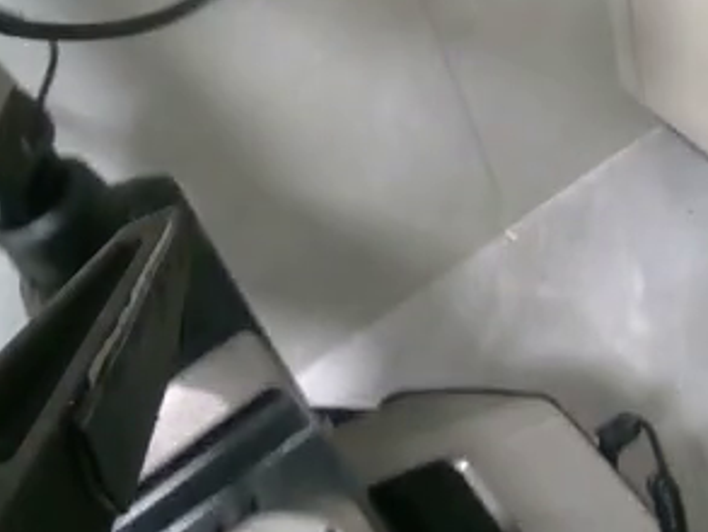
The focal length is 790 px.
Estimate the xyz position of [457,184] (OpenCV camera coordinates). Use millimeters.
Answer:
(127, -97, 935)

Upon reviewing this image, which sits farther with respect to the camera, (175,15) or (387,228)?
(387,228)

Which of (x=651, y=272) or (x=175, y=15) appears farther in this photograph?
(x=651, y=272)

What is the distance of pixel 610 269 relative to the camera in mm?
985

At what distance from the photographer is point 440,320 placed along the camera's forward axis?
1.062m

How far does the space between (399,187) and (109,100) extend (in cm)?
32.8

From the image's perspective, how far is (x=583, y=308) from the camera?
3.193 ft

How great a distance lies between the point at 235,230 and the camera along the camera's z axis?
88.4 centimetres

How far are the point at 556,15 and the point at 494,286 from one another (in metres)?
0.374

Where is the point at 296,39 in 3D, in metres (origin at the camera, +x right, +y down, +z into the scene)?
(-0.050, -0.208, 0.734)

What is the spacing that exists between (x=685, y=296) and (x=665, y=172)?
0.184 meters

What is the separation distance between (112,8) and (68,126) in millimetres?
121

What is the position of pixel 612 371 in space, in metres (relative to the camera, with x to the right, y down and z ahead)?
(0.309, 0.124, 0.915)

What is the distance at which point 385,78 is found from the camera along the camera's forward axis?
0.793 meters

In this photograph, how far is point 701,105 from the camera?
758mm

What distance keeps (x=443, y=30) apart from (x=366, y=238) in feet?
0.897

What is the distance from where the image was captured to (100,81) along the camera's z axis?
711mm

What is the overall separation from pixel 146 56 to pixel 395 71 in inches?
9.33

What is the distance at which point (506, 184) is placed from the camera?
37.98 inches

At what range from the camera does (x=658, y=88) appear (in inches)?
32.55
